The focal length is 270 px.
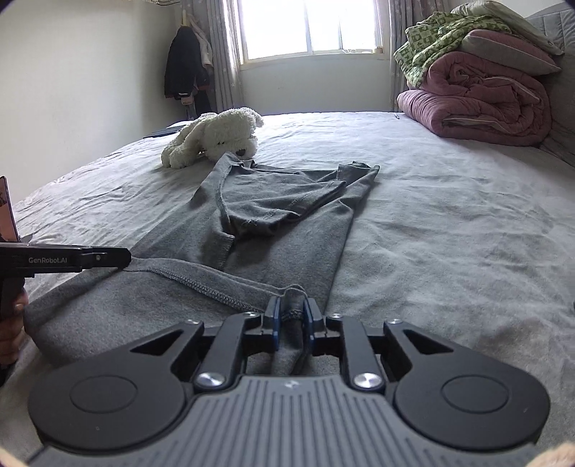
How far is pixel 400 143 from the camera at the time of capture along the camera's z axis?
22.74 inches

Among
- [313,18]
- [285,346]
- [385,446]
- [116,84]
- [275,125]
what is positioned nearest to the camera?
[385,446]

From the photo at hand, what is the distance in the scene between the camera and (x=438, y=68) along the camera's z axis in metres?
0.626

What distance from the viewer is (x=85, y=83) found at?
126.5 centimetres

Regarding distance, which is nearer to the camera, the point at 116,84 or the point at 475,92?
the point at 475,92

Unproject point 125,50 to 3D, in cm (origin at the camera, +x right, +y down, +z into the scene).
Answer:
(-135.7, -155.5, 148.9)

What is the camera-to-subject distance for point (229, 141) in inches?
20.66

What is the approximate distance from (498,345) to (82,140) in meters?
2.203

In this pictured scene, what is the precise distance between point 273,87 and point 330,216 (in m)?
2.449

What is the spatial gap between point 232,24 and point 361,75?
1.344 m

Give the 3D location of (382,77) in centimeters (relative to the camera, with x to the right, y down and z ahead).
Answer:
(80.6, -140.3, 192.2)

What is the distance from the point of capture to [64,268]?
147mm

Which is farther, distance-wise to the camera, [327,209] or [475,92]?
[475,92]

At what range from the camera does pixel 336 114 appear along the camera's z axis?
3.920ft

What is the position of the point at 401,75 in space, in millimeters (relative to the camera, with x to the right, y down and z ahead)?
(905, -1323, 1747)

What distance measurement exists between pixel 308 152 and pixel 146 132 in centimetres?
210.2

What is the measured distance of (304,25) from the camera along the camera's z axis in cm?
194.3

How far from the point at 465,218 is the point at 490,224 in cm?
3.2

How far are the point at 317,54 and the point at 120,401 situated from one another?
8.588ft

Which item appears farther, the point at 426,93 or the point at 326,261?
the point at 426,93

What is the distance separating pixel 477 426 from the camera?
0.034 meters

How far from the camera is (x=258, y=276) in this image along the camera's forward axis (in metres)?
0.202

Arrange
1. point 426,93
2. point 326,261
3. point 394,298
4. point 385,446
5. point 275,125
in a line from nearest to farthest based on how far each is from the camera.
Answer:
point 385,446
point 394,298
point 326,261
point 426,93
point 275,125
